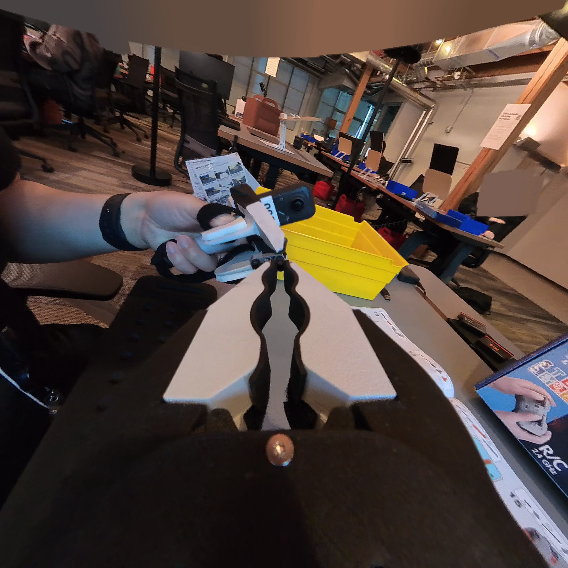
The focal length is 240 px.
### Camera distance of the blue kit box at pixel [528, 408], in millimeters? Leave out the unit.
291

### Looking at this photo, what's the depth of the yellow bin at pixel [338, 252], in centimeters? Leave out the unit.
40.4

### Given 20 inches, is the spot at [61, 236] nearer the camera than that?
yes

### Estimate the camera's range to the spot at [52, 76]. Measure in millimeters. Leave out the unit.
2068

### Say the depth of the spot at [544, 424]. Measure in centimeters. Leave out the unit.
27.6

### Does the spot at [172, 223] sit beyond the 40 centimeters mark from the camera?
no

